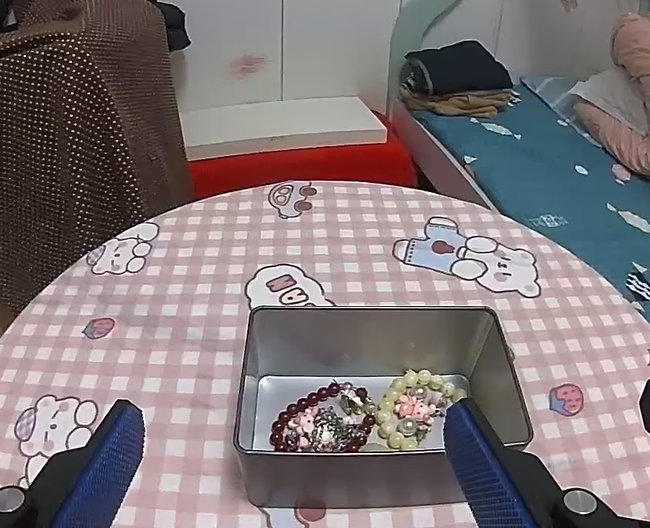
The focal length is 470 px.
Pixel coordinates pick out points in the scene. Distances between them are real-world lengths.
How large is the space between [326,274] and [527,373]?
182 millimetres

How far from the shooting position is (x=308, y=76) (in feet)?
5.082

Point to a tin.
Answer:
[375, 478]

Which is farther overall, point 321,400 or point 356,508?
point 321,400

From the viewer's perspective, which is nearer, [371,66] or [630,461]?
[630,461]

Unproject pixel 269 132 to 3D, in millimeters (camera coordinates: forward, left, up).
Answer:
(1375, 164, 394)

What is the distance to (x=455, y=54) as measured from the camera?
4.594 ft

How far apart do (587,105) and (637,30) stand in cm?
33.2

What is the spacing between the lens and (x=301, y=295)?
0.375 meters

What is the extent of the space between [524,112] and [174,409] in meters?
1.554

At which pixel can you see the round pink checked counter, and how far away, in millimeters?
[173, 321], 350 millimeters

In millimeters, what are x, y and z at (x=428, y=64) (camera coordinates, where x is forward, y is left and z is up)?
(1372, -329, 625)

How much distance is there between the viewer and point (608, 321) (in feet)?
1.173

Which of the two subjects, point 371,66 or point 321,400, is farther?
point 371,66

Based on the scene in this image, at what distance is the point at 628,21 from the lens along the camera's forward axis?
3.857 feet

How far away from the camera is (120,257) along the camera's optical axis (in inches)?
16.07

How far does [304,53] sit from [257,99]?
22.6cm

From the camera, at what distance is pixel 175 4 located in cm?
128.5

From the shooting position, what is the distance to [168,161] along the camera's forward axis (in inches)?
43.17
